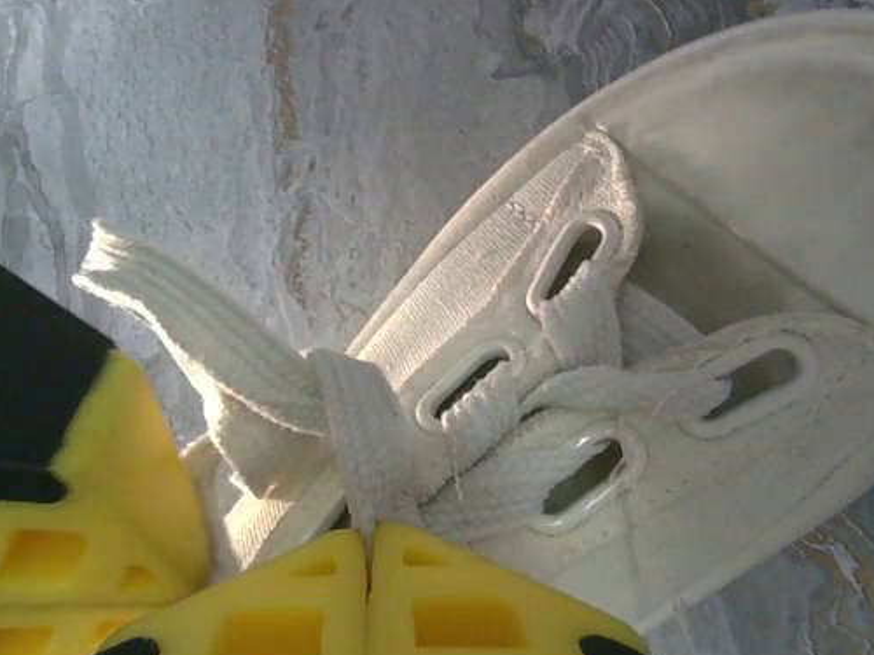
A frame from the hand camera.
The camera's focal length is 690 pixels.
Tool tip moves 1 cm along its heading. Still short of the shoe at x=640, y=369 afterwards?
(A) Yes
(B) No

(A) Yes

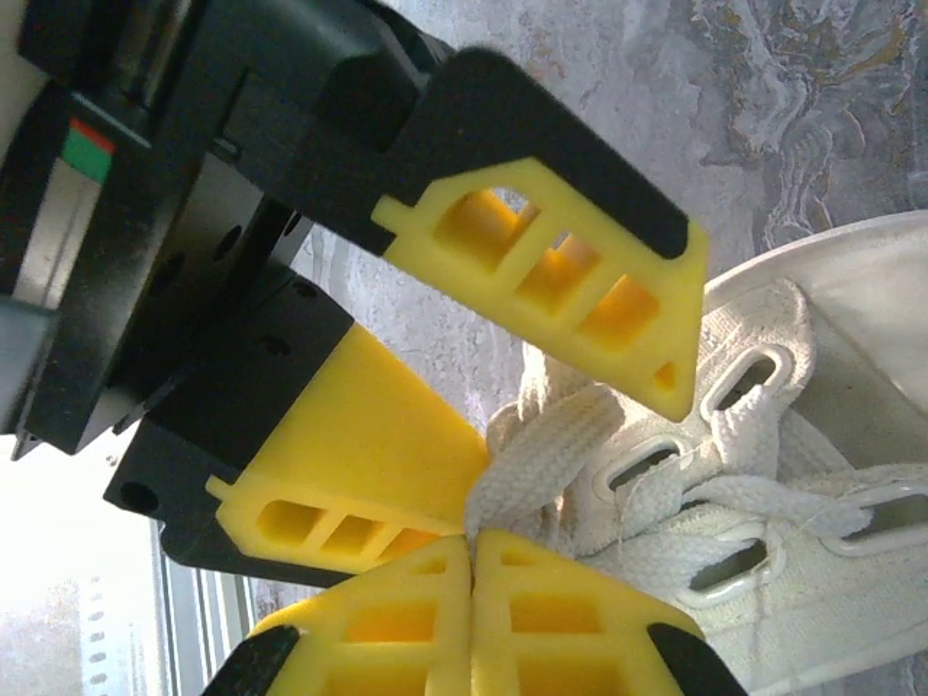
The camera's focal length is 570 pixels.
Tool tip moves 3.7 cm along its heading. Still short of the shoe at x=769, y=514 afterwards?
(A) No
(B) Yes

(A) No

